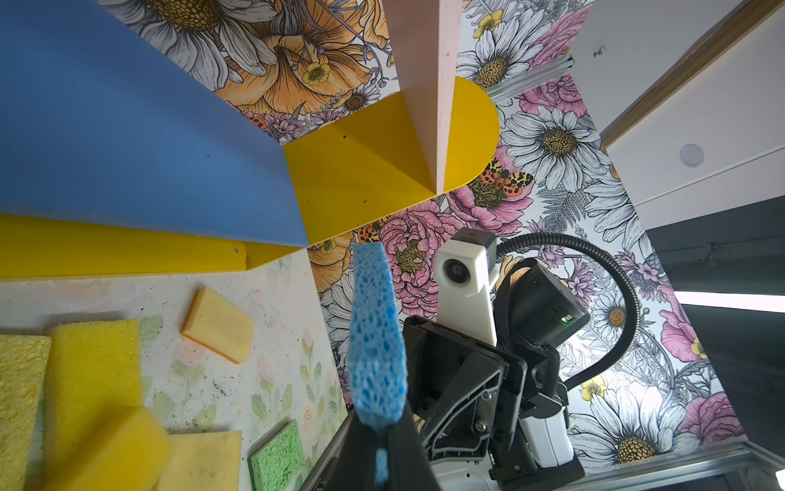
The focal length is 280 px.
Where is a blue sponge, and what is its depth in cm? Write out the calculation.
Position in the image: (377, 352)
Opposite edges: (349, 341), (402, 336)
Span in pixels = sqrt((402 - 349)**2 + (341 - 336)**2) = 53 px
Real span ~ 1.4 cm
Depth = focal length * real span / span in pixels = 280 * 1.4 / 53 = 7.4 cm
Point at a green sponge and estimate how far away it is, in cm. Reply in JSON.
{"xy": [279, 457], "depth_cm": 45.5}
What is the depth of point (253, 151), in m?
0.43
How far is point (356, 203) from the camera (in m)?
0.52
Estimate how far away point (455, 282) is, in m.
0.21
